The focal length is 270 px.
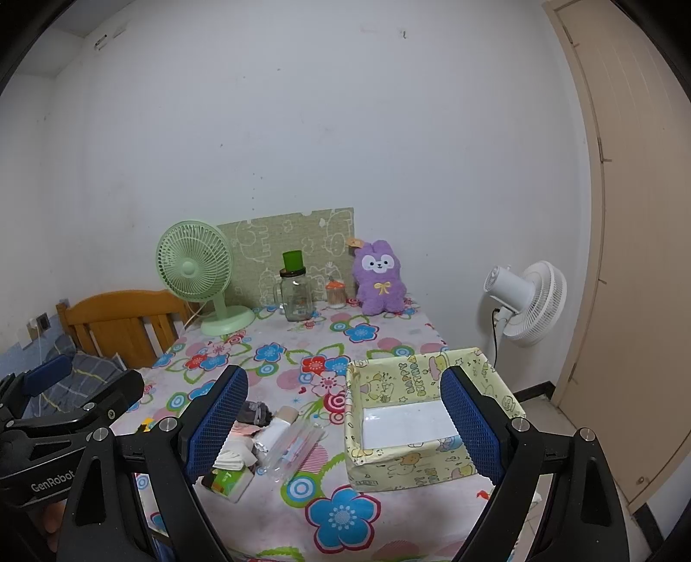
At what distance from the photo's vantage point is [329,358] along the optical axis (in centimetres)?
54.4

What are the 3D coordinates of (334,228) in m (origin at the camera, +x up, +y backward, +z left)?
(0.203, -0.783, 0.028)

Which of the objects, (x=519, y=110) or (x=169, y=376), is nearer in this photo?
(x=169, y=376)

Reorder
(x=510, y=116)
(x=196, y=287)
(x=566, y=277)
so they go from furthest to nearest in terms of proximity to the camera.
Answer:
(x=566, y=277) > (x=510, y=116) > (x=196, y=287)

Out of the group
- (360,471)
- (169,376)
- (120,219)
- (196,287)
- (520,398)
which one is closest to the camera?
(360,471)

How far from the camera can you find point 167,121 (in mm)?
603

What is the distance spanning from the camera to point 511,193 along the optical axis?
74.7 cm

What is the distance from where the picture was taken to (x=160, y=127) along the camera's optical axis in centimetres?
60.7

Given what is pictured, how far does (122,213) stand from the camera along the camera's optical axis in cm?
69.8

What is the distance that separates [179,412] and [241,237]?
0.553 metres

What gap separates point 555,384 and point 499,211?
3.496 feet

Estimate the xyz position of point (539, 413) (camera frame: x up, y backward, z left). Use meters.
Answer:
(-0.621, -1.035, -1.047)

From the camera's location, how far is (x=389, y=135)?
2.242ft

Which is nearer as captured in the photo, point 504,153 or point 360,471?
point 360,471

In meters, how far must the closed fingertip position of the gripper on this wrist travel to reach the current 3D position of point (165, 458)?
0.093

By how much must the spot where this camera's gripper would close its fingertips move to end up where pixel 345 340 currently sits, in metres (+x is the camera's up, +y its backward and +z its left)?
(-0.064, -0.475, -0.004)

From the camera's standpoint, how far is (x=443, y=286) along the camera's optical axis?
859 mm

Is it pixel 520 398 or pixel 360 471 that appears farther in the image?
pixel 520 398

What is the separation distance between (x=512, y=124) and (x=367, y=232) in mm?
687

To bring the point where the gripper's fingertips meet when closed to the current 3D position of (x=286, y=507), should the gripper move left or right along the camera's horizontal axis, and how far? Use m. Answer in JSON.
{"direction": "left", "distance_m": 0.068}

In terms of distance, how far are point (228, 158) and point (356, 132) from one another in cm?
39.5

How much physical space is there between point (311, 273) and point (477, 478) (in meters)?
0.709

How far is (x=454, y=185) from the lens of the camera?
74.2 centimetres

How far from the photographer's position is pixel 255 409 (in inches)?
14.04

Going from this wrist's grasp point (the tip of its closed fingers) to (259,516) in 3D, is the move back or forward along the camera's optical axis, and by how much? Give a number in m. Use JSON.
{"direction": "forward", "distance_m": 0.094}

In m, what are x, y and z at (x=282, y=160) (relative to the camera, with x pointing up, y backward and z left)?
(0.402, -0.699, 0.179)

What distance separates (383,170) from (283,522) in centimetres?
83.2
